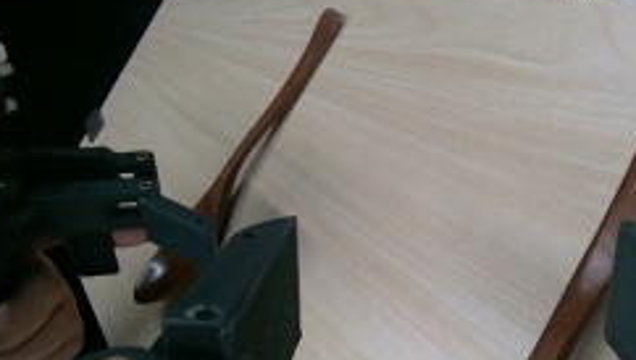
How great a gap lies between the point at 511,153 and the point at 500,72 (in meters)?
0.04

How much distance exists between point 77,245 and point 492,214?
174mm

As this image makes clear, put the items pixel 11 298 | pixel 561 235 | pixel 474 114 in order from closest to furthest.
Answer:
pixel 561 235, pixel 474 114, pixel 11 298

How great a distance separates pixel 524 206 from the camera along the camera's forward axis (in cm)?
17.8

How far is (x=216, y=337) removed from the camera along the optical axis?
0.07 meters

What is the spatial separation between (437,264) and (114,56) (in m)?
0.55

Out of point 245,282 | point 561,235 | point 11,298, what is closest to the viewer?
point 245,282

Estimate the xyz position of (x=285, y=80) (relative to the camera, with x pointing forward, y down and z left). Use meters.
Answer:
(0.331, -0.056, 0.017)

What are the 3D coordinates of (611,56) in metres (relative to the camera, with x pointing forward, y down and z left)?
(0.177, -0.041, -0.095)

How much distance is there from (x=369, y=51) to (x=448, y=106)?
0.07 m

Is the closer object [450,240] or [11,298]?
[450,240]

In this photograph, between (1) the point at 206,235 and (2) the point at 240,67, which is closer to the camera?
(1) the point at 206,235

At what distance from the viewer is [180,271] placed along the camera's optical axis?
0.998 feet

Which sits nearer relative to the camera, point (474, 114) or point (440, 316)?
point (440, 316)

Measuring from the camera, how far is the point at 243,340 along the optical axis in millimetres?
73

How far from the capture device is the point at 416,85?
243mm

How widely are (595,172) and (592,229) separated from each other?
0.74 inches

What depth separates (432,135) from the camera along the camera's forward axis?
0.22m

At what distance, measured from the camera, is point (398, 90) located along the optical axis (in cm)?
25.2

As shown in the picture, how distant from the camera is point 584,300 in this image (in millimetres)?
139

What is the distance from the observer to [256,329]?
3.07 inches

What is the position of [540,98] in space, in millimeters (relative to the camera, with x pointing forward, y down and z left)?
(192, -28, -77)
